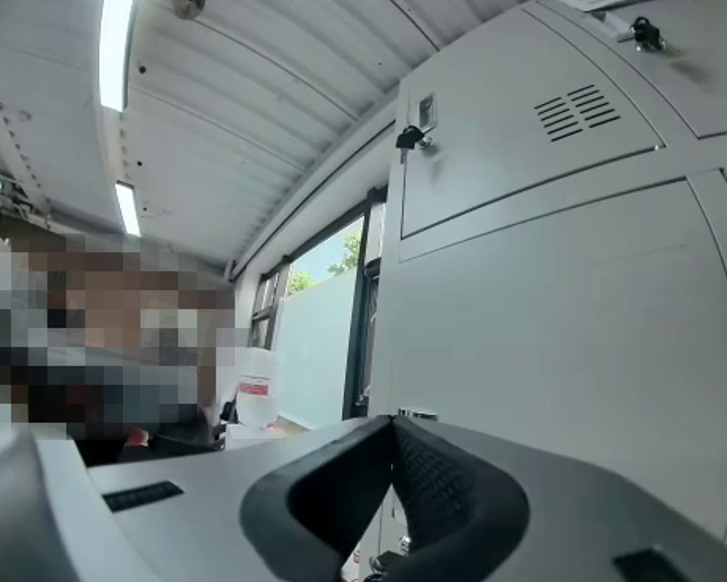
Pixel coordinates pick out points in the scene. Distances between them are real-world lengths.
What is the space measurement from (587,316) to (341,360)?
1.605 metres

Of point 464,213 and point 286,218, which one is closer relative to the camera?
point 464,213

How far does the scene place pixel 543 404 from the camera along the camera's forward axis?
11.1 cm

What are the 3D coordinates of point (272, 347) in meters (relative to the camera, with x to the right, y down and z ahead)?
(-1.048, 0.635, 2.621)

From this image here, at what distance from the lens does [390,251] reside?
0.883 feet

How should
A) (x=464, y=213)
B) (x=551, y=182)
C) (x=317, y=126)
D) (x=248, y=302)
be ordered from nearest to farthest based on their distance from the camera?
(x=551, y=182)
(x=464, y=213)
(x=317, y=126)
(x=248, y=302)

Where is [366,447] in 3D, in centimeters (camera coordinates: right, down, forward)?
(0.0, 6.5, 8.8)

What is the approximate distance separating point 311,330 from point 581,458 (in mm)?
2065

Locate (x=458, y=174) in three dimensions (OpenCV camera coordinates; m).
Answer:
(0.095, -0.123, 0.220)

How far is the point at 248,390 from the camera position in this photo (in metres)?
1.248

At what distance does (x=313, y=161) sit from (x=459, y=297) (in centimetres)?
214.4

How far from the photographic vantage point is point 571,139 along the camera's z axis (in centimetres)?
13.2

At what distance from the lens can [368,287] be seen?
147.6 centimetres

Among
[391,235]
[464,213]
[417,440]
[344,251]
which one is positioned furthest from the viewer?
[344,251]

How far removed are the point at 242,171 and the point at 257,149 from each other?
355 mm

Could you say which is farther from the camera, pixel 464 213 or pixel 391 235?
pixel 391 235

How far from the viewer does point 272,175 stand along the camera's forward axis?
210.6cm

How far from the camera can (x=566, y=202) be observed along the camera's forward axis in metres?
0.129

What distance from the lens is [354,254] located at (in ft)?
6.289

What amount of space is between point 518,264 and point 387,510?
0.239m

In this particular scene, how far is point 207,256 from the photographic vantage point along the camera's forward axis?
3.847 metres

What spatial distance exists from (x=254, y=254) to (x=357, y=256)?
2.049 metres
